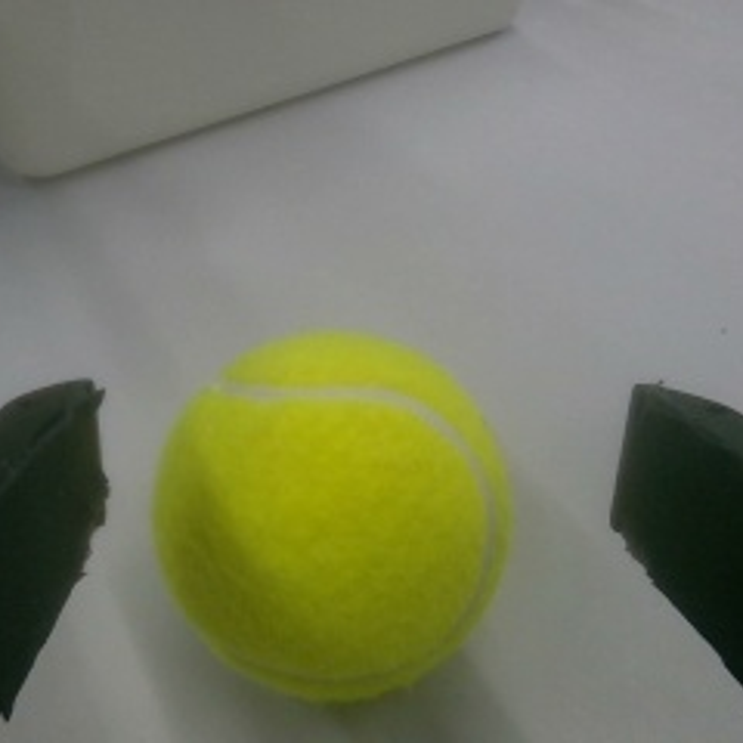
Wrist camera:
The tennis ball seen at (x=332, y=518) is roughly 6.0 cm across.
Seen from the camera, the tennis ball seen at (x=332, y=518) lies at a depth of 9.8 cm.
